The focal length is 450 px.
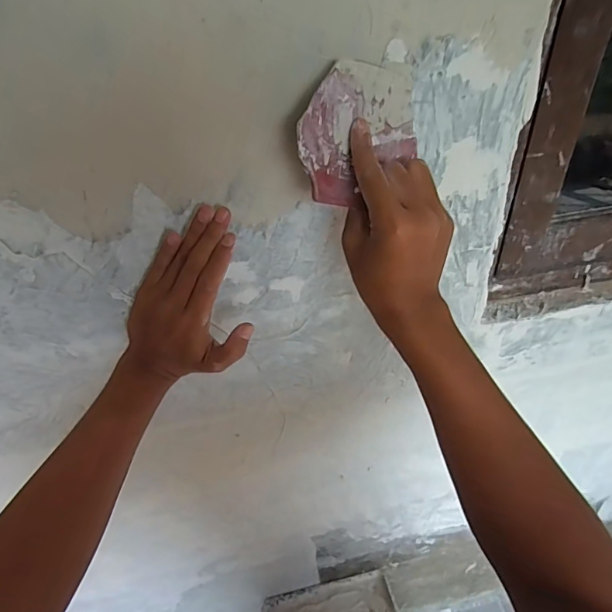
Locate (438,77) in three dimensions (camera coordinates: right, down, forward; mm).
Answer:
(102, -176, 346)

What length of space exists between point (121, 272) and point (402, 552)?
0.862 m

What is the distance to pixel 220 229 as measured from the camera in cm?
36.0

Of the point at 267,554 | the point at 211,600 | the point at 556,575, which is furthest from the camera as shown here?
the point at 211,600

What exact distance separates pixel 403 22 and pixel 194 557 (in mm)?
816

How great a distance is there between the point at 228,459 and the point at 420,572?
0.731m

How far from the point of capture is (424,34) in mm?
325

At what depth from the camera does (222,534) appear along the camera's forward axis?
29.22 inches

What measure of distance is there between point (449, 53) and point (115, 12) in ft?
0.761

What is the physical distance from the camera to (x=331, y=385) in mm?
545

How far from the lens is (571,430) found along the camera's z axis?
74.9 cm

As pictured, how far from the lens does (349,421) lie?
23.87 inches

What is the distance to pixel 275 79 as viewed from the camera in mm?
326

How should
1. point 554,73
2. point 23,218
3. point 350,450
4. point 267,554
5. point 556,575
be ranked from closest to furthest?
point 556,575, point 23,218, point 554,73, point 350,450, point 267,554

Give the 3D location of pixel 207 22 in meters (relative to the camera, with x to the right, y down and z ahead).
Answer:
(-0.064, -0.185, 0.296)

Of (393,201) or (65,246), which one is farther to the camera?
(65,246)

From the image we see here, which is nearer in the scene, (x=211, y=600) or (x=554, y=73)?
(x=554, y=73)

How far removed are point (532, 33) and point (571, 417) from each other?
1.982ft

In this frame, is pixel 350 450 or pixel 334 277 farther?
pixel 350 450

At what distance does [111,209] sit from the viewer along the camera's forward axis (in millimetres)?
361

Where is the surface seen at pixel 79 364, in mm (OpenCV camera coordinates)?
(-227, 59, 452)

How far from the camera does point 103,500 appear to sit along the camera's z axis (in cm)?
36.1

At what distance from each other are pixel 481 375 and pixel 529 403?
0.402m
